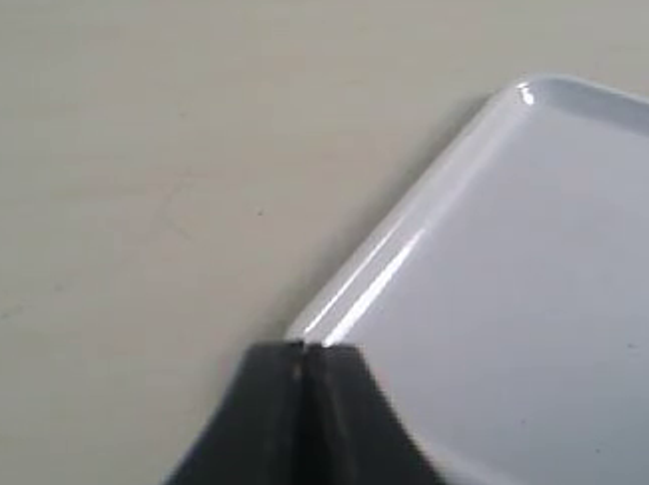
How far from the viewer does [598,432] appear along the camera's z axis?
1.140ft

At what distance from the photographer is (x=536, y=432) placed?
0.346 meters

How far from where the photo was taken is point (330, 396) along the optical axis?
10.2 centimetres

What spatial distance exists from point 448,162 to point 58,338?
7.51 inches

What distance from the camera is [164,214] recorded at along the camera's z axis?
0.428 metres

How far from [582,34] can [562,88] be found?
75 millimetres

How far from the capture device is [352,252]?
1.359ft

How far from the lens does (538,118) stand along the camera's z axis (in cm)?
49.6

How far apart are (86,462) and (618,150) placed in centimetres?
28.8

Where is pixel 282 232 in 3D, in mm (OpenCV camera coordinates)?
(-18, -4, 422)

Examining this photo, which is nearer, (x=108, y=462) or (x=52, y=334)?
(x=108, y=462)

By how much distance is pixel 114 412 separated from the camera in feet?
1.134

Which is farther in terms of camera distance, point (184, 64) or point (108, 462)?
point (184, 64)

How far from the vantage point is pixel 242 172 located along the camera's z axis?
0.455m

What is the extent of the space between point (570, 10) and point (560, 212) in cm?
20.5

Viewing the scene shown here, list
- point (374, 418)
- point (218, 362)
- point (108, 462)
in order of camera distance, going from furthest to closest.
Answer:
point (218, 362) → point (108, 462) → point (374, 418)

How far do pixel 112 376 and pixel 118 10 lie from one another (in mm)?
286

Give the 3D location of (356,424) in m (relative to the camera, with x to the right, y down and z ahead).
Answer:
(0.003, 0.017, 0.097)

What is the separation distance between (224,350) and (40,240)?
0.332 feet

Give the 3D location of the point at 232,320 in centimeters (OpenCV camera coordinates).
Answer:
(-3.5, 3.0, 38.1)

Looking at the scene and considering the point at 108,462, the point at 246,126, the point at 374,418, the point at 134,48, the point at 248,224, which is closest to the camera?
the point at 374,418

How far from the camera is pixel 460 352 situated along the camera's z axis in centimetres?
37.3

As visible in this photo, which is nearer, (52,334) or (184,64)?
(52,334)
